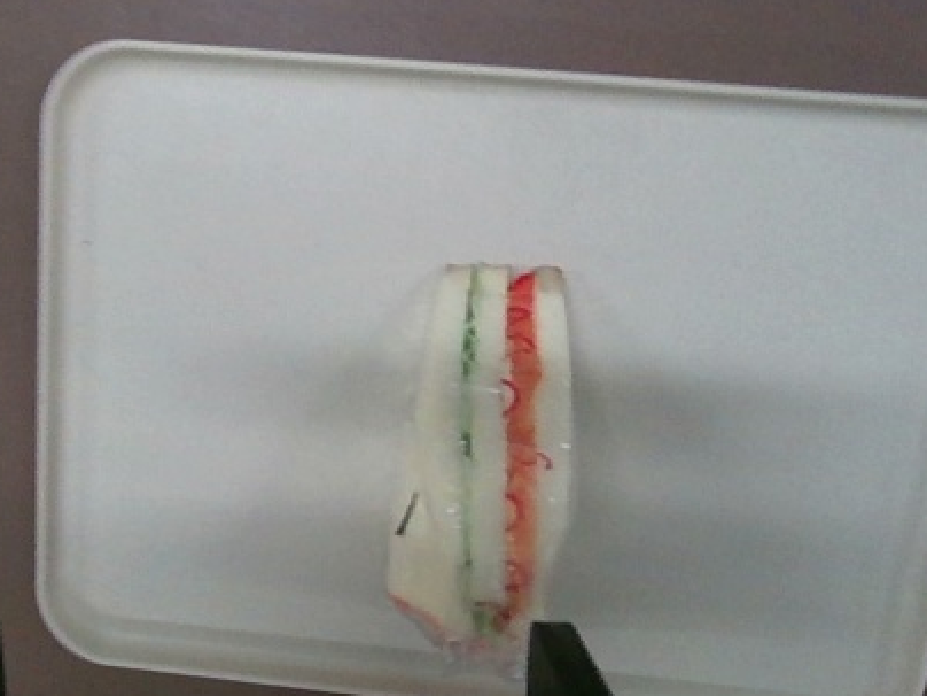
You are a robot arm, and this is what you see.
| the tray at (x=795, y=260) height off gripper centerline, wrist view (inches; count up as positive) | +2.2 |
| jaw tips to the tray forward along the approach axis (inches) | 7.6 |
| TCP lateral offset to the tray (inches; use signs: + is right) | +7.5 |
